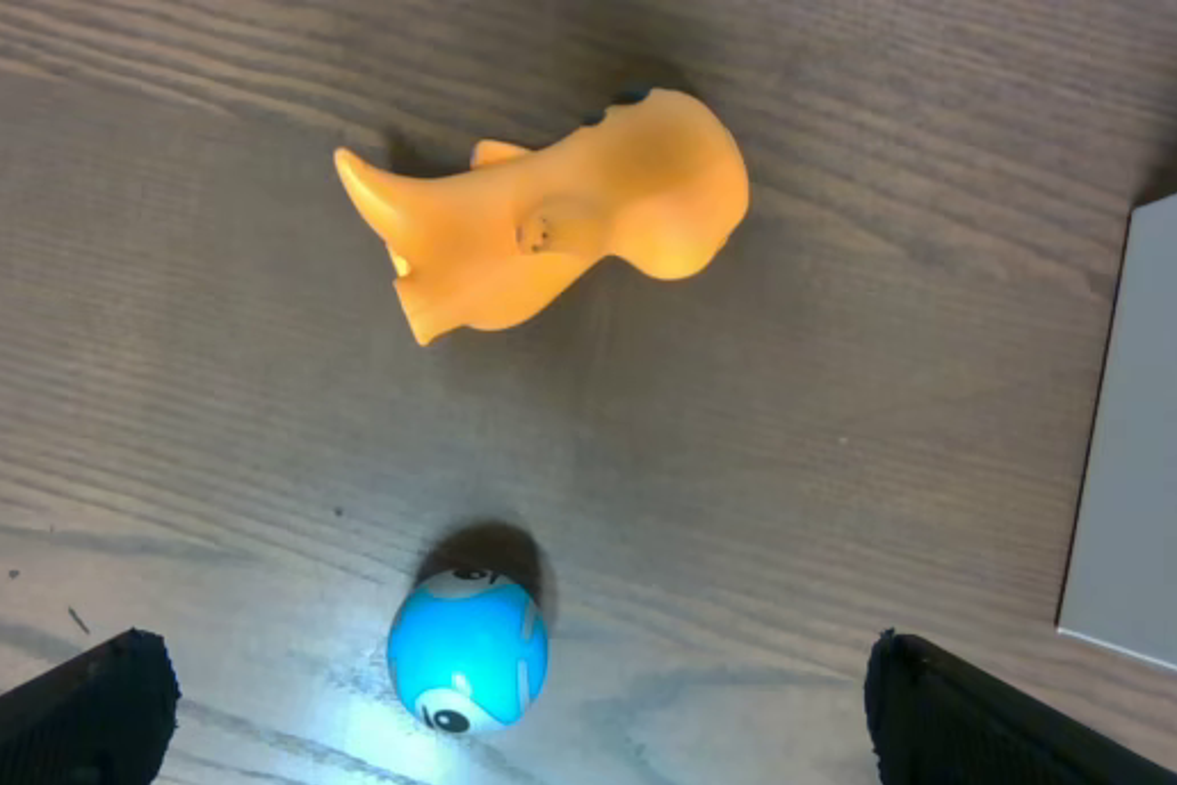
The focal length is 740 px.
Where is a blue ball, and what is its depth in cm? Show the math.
Location: (468, 635)
Edge pixels: (467, 569), (467, 731)
Apparent size = 731 - 569 = 162 px
True size ~ 5.5 cm
Distance = focal length * true size / apparent size = 740 * 5.5 / 162 = 25.1 cm
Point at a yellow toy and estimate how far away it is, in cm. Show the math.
Location: (630, 192)
Edge pixels: (385, 245), (746, 177)
Apparent size = sqrt((746 - 385)**2 + (245 - 177)**2) = 367 px
True size ~ 13.2 cm
Distance = focal length * true size / apparent size = 740 * 13.2 / 367 = 26.6 cm
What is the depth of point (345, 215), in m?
0.314
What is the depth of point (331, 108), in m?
0.316
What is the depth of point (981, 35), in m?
0.322
